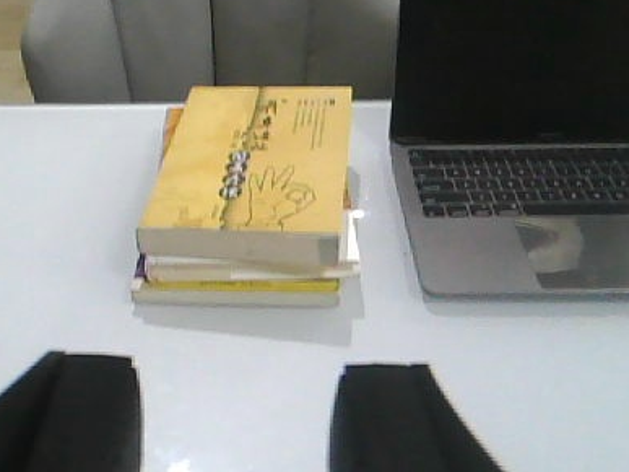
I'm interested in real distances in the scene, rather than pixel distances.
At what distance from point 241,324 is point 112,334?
0.092m

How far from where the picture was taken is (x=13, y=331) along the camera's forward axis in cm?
55.9

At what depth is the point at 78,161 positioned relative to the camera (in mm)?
728

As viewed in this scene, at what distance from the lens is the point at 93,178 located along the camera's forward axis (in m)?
0.708

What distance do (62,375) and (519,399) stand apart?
1.523 ft

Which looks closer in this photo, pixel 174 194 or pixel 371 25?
pixel 174 194

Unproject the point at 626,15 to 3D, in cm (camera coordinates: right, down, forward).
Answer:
(26.4, -18.8, 71.0)

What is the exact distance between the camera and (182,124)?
2.188 feet

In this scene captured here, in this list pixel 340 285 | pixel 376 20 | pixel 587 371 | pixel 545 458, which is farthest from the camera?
pixel 376 20

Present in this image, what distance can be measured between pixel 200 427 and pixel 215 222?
14.3cm

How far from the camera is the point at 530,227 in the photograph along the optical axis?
0.656m

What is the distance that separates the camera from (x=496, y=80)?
2.401 ft

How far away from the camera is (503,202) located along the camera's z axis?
0.683 metres

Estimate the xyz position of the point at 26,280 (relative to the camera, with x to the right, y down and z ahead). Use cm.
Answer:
(-22.2, 3.5, 60.0)

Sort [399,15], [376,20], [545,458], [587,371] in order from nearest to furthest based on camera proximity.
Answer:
[545,458]
[587,371]
[399,15]
[376,20]

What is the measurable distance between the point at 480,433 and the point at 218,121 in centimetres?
32.9

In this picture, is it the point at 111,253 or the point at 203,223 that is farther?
the point at 111,253

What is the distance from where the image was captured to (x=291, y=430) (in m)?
0.503

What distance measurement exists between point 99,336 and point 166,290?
5.8 cm

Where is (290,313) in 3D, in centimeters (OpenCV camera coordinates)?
(-1.8, 5.7, 58.5)

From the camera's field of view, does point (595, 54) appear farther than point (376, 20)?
No

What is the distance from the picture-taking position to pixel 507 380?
543mm

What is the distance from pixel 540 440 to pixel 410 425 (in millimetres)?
439
